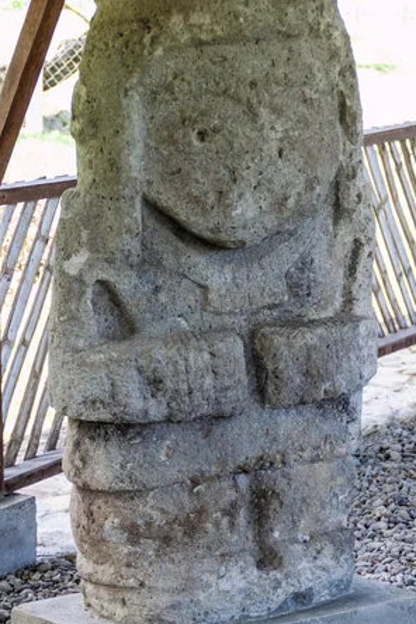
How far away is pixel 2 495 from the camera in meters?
5.35

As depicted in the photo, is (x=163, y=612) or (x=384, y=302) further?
(x=384, y=302)

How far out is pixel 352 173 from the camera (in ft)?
13.2

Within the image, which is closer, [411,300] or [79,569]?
[79,569]

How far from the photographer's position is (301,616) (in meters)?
3.92

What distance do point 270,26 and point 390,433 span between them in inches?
155

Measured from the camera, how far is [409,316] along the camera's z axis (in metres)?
8.07

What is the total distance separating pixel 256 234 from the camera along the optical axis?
150 inches

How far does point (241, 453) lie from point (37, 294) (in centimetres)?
219

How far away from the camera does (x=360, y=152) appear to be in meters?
4.07

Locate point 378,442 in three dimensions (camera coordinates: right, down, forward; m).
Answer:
(0.90, 0.69, 7.11)

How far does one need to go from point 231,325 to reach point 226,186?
411 mm

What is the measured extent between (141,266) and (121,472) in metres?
0.57

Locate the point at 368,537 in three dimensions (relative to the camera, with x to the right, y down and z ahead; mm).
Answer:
(676, 948, 5664)

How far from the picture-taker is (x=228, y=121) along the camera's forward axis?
372 cm

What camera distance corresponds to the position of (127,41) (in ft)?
12.0

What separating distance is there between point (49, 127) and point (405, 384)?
28.5 feet

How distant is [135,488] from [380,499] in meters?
2.62

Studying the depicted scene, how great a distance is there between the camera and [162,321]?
376 cm

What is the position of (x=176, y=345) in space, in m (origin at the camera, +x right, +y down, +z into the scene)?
(-0.09, 0.09, 3.68)

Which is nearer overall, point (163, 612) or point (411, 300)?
point (163, 612)
